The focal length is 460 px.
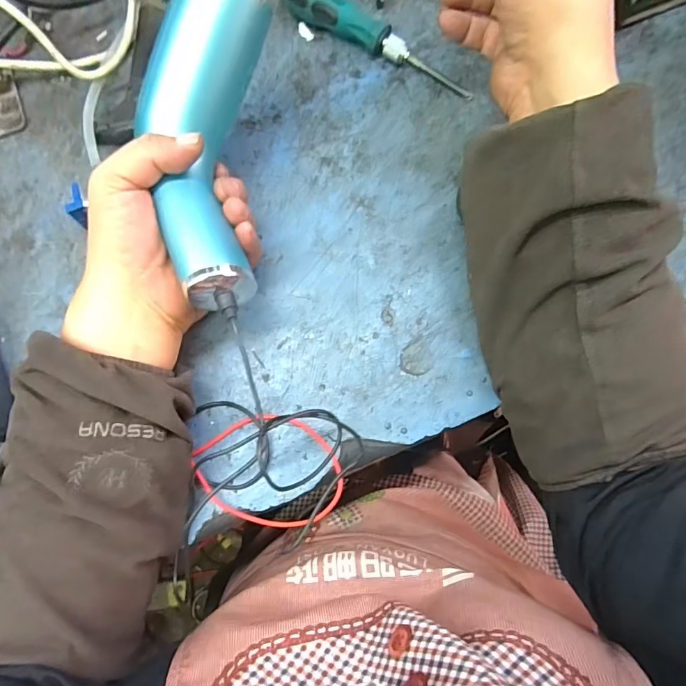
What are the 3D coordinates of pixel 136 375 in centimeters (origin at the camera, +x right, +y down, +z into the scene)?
(-12.3, 2.0, 27.4)

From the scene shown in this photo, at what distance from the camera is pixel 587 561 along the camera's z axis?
0.268 metres

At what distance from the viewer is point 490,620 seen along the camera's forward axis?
0.245 meters

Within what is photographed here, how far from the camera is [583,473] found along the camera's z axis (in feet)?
0.926

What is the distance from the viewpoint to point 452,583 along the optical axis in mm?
293

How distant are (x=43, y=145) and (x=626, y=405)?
0.486 m

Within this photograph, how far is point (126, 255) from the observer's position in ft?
0.945

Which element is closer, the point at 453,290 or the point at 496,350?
the point at 496,350

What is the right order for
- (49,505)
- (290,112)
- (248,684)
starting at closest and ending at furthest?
(248,684) → (49,505) → (290,112)

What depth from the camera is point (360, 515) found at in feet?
1.255

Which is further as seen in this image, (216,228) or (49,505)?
(216,228)

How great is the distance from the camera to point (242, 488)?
331 mm

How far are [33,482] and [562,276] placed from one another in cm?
33.0

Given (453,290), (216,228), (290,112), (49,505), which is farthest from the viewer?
(290,112)

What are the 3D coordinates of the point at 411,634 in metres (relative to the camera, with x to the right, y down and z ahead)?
(0.035, 0.151, 0.226)

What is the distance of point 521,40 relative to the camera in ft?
0.926

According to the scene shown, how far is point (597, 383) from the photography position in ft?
0.898

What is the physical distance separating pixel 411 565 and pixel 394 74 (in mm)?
393

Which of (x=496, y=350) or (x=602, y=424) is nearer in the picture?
(x=602, y=424)

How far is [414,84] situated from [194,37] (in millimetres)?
186

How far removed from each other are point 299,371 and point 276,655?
0.189 meters

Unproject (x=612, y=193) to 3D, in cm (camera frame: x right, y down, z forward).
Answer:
(14.5, -7.9, 26.3)

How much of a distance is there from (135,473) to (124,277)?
0.121 meters
